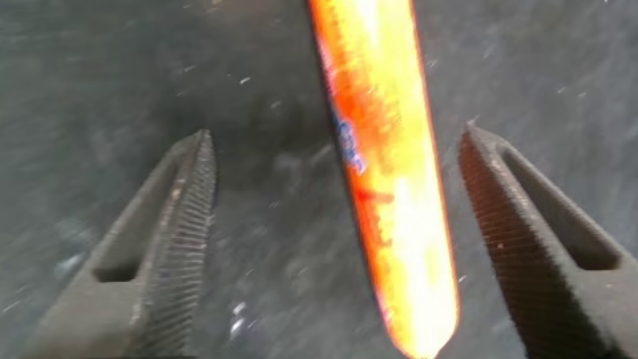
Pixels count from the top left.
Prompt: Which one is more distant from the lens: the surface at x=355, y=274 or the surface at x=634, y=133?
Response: surface at x=634, y=133

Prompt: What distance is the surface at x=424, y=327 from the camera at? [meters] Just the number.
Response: 0.156

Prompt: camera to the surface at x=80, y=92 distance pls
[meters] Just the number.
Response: 0.101

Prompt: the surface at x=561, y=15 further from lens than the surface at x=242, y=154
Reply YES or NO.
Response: YES

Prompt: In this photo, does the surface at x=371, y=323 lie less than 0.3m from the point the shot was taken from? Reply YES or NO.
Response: YES

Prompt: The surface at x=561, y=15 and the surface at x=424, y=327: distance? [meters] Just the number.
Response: 0.157

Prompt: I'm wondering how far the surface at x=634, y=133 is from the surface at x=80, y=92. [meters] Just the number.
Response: 0.298

